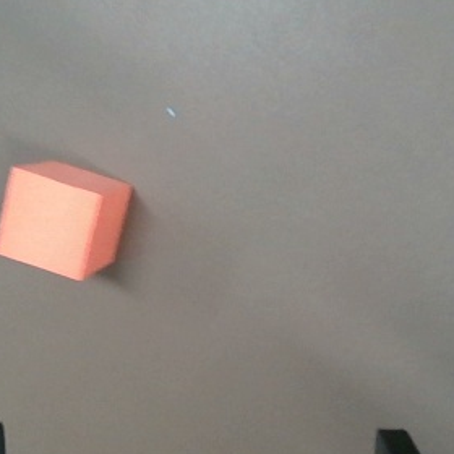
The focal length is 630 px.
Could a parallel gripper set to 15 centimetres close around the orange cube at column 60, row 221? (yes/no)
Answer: Yes.
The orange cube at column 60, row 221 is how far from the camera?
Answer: The orange cube at column 60, row 221 sits about 405 millimetres away.
